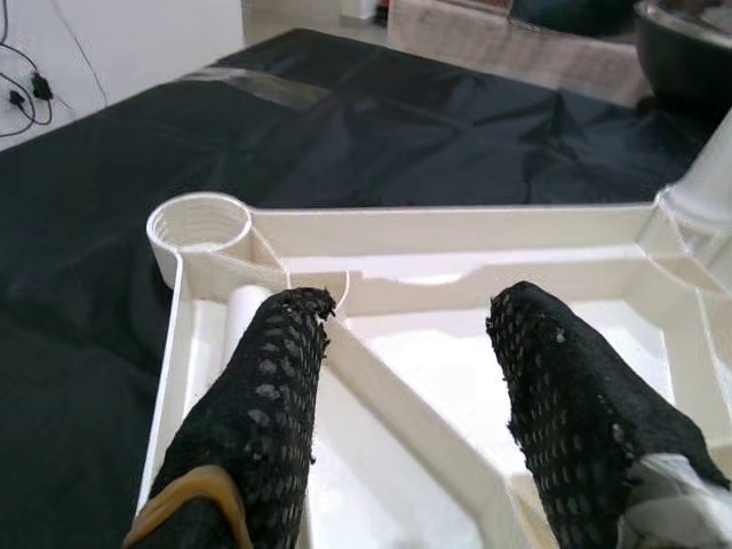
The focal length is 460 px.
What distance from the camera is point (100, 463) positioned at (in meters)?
0.184

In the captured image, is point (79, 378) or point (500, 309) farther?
point (79, 378)

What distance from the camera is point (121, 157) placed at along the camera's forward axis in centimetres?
35.5

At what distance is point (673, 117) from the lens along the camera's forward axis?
0.527 m

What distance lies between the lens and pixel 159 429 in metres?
0.161

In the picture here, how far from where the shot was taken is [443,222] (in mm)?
276

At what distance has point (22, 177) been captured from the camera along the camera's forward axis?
1.061ft

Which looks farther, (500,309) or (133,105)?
(133,105)

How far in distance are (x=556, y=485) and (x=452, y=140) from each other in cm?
39.4

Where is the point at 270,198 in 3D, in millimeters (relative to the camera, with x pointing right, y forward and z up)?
(-67, 331, 51)

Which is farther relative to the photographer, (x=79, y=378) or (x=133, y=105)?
(x=133, y=105)

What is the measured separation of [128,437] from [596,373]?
0.191 m

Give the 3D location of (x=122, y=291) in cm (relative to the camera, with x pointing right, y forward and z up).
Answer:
(-13.2, 25.3, -1.2)

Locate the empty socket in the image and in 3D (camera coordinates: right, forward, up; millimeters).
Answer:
[201,223], at (-94, 268, 27)

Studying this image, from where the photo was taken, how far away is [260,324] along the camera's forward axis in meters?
0.079

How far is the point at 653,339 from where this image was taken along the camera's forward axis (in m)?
0.245

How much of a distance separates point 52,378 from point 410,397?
16.2 centimetres

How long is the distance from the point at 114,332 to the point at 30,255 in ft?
0.279
